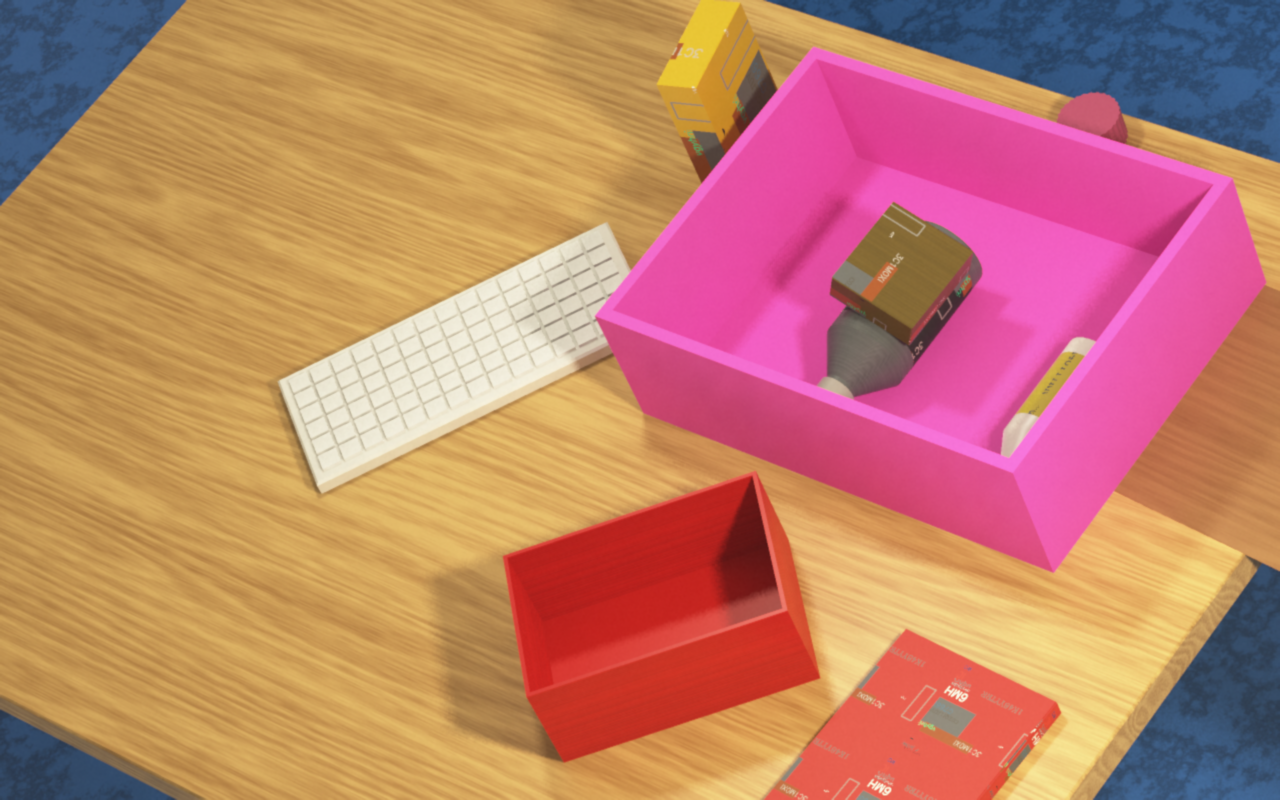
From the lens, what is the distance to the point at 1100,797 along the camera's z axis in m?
3.988

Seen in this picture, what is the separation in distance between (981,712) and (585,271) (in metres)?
0.603

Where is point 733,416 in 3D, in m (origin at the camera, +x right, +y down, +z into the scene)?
(0.072, 0.013, 3.305)

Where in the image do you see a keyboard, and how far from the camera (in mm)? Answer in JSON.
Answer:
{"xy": [455, 359], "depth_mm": 3490}

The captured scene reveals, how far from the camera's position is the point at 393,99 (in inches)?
147.17

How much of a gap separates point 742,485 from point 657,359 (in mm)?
147

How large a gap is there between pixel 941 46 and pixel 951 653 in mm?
1661

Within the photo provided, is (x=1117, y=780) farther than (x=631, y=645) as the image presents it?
Yes

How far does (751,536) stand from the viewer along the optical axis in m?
3.260

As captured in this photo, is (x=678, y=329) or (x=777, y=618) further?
(x=678, y=329)

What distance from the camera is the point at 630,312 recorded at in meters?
3.336

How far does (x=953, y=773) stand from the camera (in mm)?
3065

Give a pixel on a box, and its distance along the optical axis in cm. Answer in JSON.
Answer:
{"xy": [901, 273], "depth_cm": 328.0}

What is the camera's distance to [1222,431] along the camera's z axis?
3.205m

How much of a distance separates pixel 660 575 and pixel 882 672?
0.718 ft

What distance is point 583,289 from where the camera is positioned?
3492 mm

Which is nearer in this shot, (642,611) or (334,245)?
(642,611)

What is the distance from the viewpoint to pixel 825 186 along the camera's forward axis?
3486 millimetres

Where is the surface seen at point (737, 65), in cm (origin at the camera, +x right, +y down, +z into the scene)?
(7.8, -26.6, 343.3)
